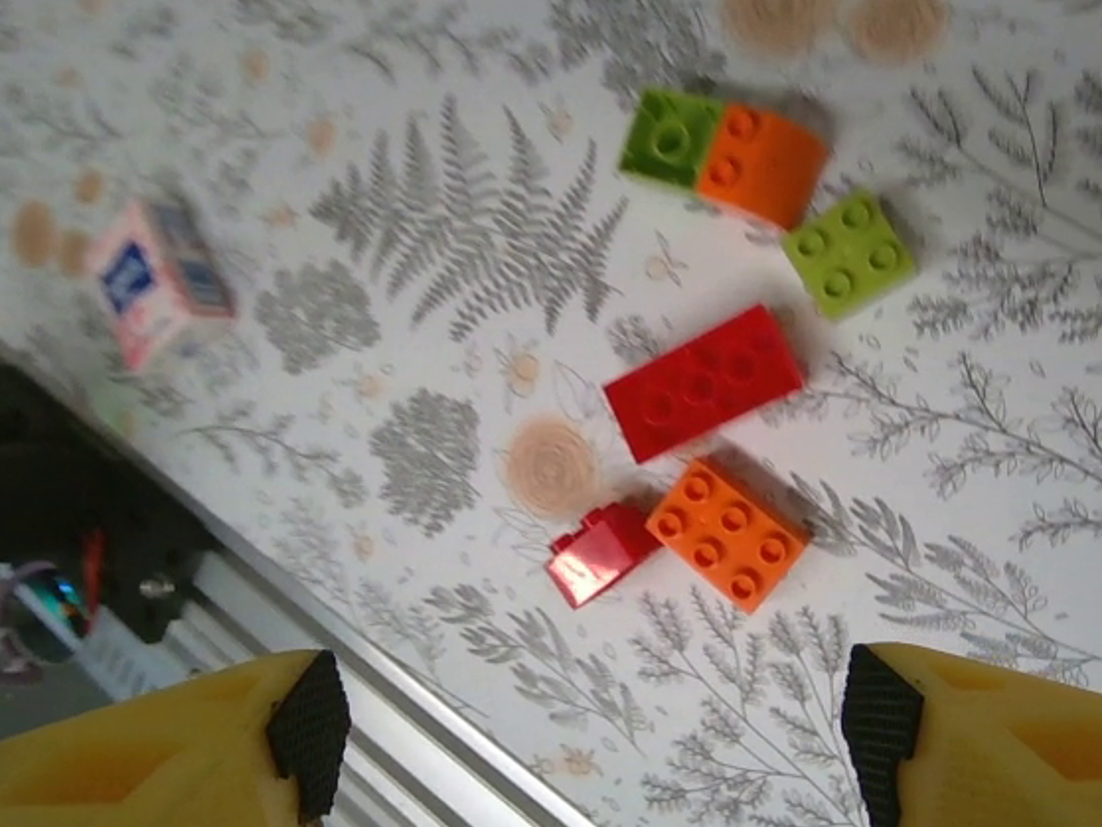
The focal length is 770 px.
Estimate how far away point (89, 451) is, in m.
0.41
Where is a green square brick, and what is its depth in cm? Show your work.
Position in the image: (846, 253)
Edges: (804, 281), (892, 228)
Apparent span = sqrt((892 - 804)^2 + (281 - 228)^2) = 103 px
Actual span: about 3.1 cm
Distance from the camera = focal length * actual span / apparent span = 770 * 3.1 / 103 = 23.2 cm
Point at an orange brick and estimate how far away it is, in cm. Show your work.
Position in the image: (731, 539)
Edges: (672, 491), (783, 576)
Apparent span = sqrt((783 - 672)^2 + (576 - 491)^2) = 140 px
Actual span: about 4.6 cm
Distance from the camera = focal length * actual span / apparent span = 770 * 4.6 / 140 = 25.3 cm
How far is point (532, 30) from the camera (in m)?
0.32
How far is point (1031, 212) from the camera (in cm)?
24.3
